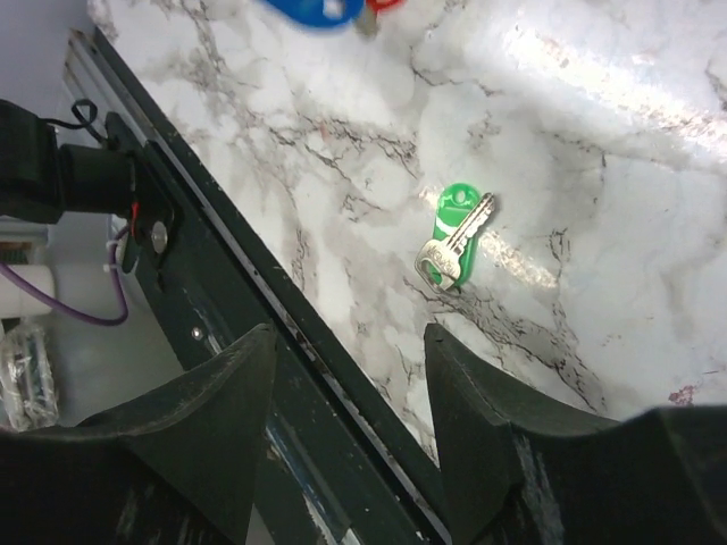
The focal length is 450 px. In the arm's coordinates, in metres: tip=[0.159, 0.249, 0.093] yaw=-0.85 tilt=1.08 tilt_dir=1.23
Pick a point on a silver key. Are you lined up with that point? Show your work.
Silver key: at (443, 254)
Spot straight below the gripper: (469, 316)
Gap right in the picture ≈ -0.012 m
Gap up in the picture ≈ 0.029 m
Picture right, in the arm's axes = (cos(yaw), sin(yaw)) = (cos(-0.85), sin(-0.85)) = (0.660, -0.751)
Picture up, in the arm's axes = (-sin(yaw), cos(yaw)) = (0.751, 0.660)
Move = gap right · picture right + gap up · picture up = -0.012 · (0.660, -0.751) + 0.029 · (0.751, 0.660) = (0.014, 0.028) m
Target = tip + move = (0.159, 0.249) + (0.014, 0.028) = (0.173, 0.277) m
Distance to move = √(0.014² + 0.028²) = 0.031 m
Lined up (within 0.02 m)? 0.031 ≥ 0.02, so no
